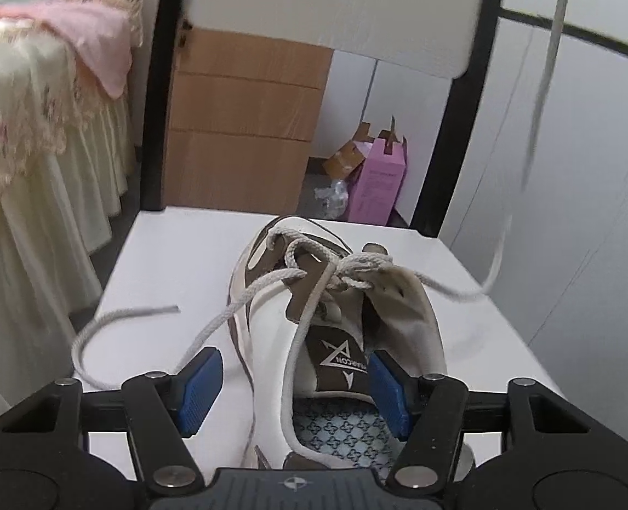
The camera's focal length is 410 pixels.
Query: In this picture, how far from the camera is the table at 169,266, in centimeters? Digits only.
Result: 33.0
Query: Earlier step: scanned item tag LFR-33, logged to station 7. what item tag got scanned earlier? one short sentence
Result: The scanned item tag was LFR-33.
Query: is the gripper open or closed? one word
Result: Open
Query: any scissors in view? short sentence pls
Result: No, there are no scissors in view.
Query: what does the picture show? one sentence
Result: A white and brown shoe with loose laces sits on a white surface between black gripper fingers with blue pads, with a pink box and a cloth-covered piece of furniture in the background.
